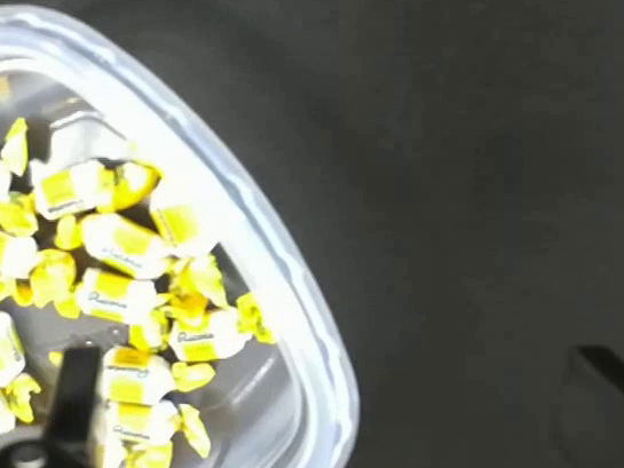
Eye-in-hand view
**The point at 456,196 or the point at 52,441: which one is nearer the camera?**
the point at 52,441

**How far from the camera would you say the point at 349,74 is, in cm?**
28.4 cm

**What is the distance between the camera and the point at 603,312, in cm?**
28.9 cm

